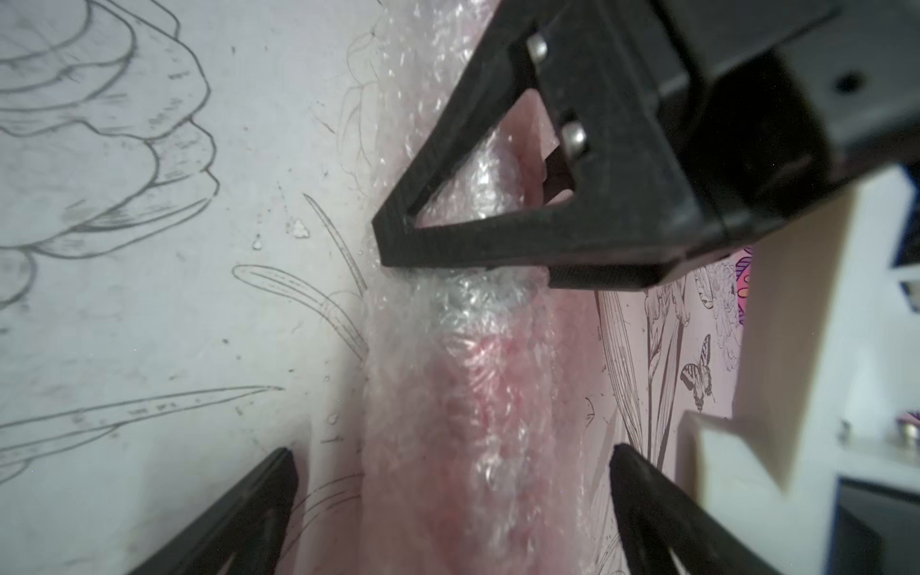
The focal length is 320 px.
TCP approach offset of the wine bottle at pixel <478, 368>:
1.0 cm.
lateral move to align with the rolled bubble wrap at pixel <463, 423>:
Right: 0.2 cm.
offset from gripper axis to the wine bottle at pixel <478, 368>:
Right: 0.7 cm and up: 2.6 cm.
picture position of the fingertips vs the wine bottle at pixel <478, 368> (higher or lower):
Lower.
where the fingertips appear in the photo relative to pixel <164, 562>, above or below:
Above.
